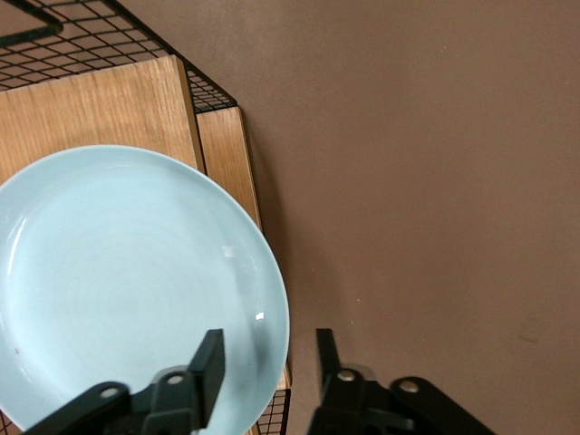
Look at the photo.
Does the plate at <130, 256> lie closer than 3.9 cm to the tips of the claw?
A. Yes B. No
B. No
